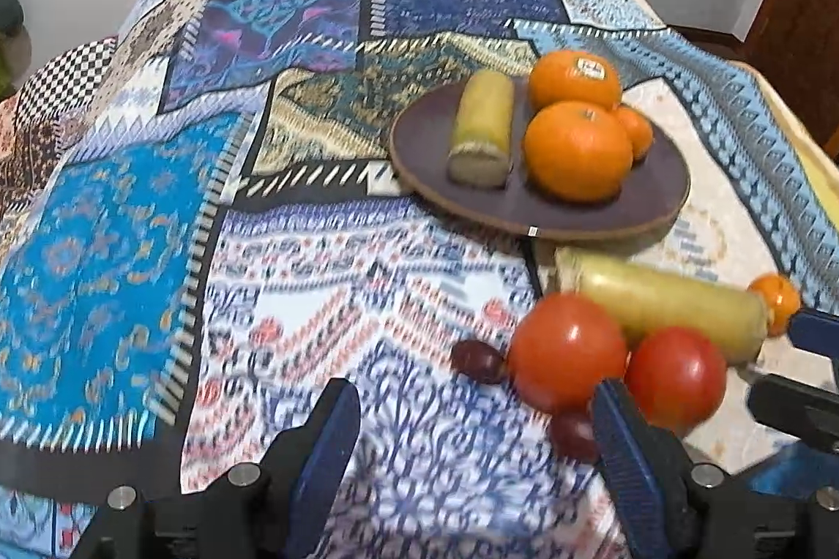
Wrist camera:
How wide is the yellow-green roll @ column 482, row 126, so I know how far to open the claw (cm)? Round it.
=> Approx. 4 cm.
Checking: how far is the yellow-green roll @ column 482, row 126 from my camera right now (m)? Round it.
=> Approx. 0.25 m.
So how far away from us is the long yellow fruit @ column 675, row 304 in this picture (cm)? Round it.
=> Approx. 19 cm.
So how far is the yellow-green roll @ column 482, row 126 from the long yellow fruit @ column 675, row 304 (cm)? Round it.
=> Approx. 14 cm.
